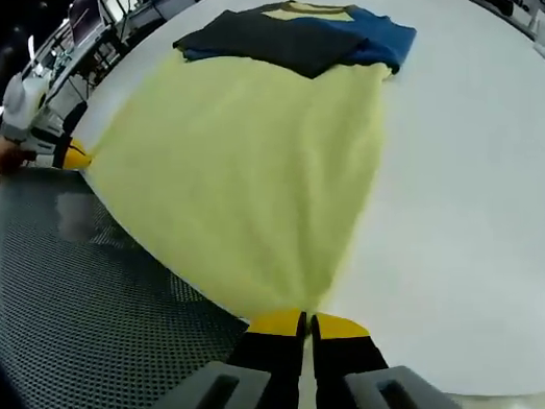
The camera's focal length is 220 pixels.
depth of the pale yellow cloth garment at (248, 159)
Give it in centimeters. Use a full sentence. The range from the camera to the pale yellow cloth garment at (248, 159) is 15.9 centimetres.
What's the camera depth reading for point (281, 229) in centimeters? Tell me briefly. The photo places point (281, 229) at a depth of 13.6 centimetres.
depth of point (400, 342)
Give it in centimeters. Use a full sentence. The estimated depth of point (400, 342) from the camera is 9.3 centimetres.
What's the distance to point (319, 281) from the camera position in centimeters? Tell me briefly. The distance between the lens and point (319, 281) is 11.9 centimetres.
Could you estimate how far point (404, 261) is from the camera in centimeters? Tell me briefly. The camera sees point (404, 261) at a depth of 11.0 centimetres.
